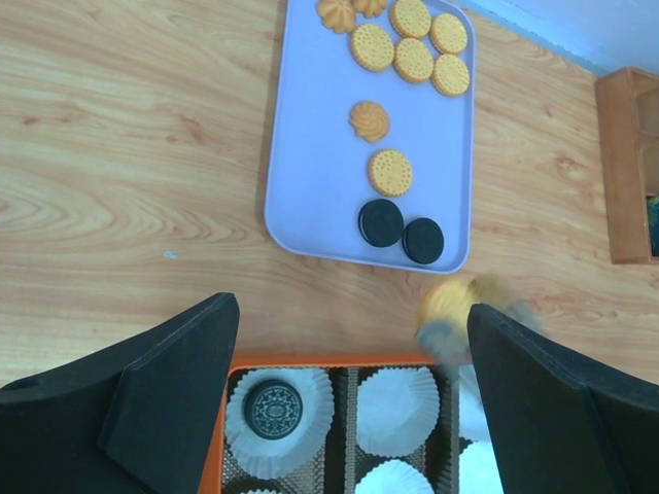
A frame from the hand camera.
### Looking at this photo, would you say the surface at column 375, row 367 is nearer to the camera than the surface at column 585, row 282? Return JSON.
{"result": true}

### Which would the camera see as farther away: the surface at column 406, row 168 or the surface at column 548, row 267? Return JSON.
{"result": "surface at column 548, row 267"}

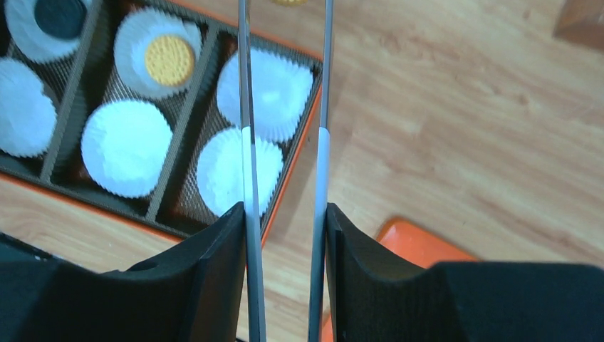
### Which would the camera see as farther away: the surface at column 215, row 32 or the surface at column 157, row 145? Return JSON.
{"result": "surface at column 157, row 145"}

